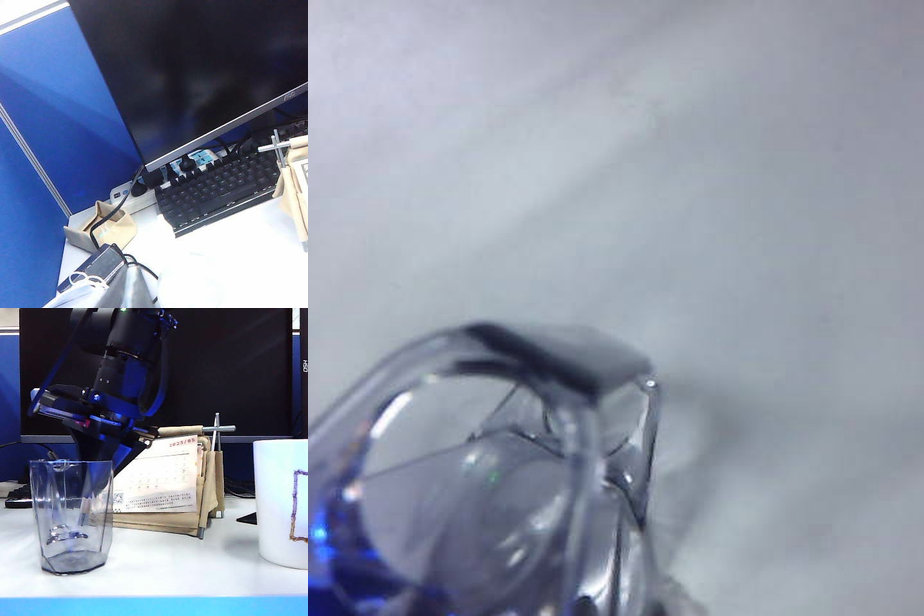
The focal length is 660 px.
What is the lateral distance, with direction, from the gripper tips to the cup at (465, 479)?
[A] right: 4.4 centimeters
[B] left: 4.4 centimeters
B

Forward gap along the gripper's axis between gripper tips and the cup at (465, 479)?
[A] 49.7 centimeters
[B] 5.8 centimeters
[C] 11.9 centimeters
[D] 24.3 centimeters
B

